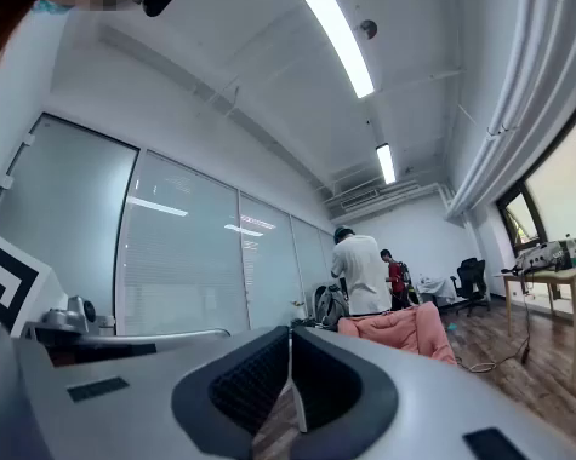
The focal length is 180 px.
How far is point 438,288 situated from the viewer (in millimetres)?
2770

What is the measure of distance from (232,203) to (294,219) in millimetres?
1303

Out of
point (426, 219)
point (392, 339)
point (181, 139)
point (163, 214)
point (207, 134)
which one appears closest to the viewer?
point (392, 339)

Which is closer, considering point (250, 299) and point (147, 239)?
point (147, 239)

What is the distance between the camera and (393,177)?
304.6cm

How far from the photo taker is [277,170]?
3.162 meters

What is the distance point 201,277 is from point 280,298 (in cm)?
103.4

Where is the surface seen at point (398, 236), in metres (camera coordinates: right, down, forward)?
(2.539, 0.131, 3.825)

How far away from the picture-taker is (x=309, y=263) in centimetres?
302.6

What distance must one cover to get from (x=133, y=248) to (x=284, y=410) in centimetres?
180.3

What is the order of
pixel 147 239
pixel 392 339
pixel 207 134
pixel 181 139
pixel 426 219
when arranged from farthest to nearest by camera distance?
1. pixel 426 219
2. pixel 207 134
3. pixel 181 139
4. pixel 147 239
5. pixel 392 339

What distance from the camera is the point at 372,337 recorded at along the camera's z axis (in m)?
0.949

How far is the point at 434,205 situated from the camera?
11.387 feet

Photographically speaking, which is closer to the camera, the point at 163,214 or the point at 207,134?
the point at 163,214

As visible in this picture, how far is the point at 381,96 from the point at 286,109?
1.314 m

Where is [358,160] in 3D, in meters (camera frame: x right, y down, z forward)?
(1.406, -1.420, 3.451)

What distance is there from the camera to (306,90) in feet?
6.898

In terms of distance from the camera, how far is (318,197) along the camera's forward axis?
4408 millimetres

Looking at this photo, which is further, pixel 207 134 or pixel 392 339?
pixel 207 134

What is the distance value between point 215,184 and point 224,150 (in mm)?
593

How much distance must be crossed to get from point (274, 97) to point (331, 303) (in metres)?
2.652

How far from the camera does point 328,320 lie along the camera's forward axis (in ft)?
5.492

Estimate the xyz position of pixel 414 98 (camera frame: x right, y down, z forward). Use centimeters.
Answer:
(175.1, -188.8, 197.2)
